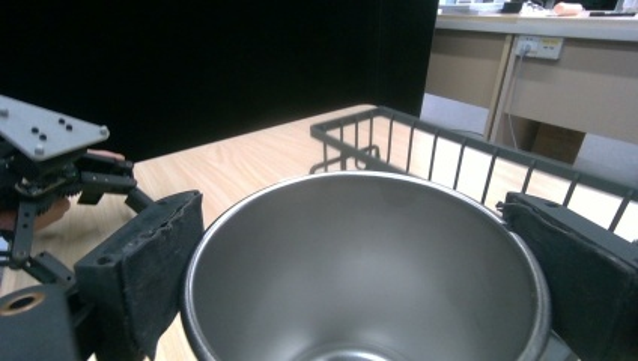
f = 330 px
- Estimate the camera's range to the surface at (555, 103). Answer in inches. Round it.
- About 55 in from the camera.
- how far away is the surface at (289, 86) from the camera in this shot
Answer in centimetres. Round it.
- It's about 115 cm away.
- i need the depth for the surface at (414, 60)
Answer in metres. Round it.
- I'd say 1.40 m.
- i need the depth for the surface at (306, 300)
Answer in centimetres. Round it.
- The camera is 12 cm from the surface at (306, 300).
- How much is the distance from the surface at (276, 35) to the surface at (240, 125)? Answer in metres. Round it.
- Approximately 0.31 m.
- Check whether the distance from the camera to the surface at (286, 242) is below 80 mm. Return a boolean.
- false
